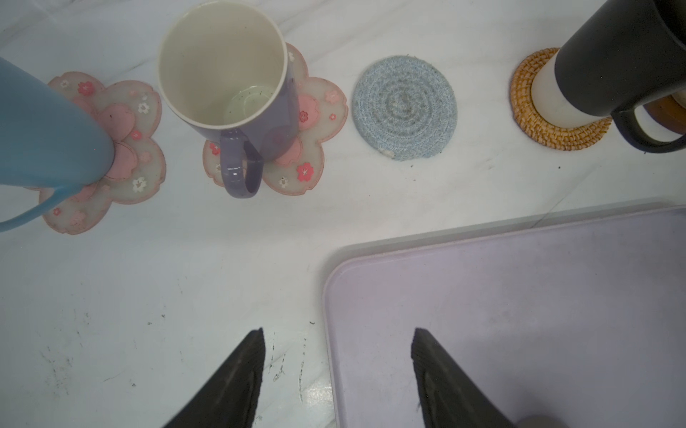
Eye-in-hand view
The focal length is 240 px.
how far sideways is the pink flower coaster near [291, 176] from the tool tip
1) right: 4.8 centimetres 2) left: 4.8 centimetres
2

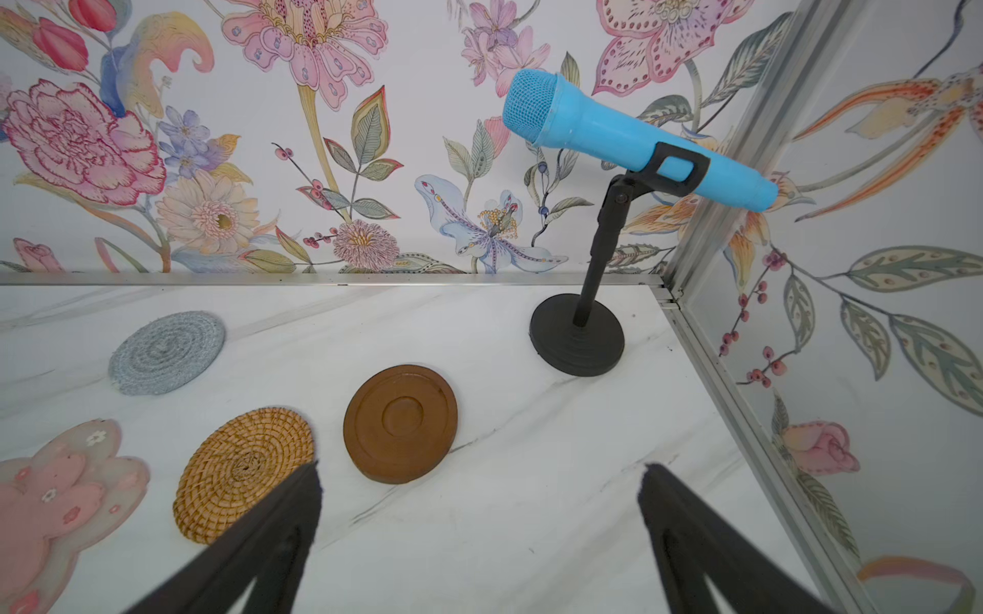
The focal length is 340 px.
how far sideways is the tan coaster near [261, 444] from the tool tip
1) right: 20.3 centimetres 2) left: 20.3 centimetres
2

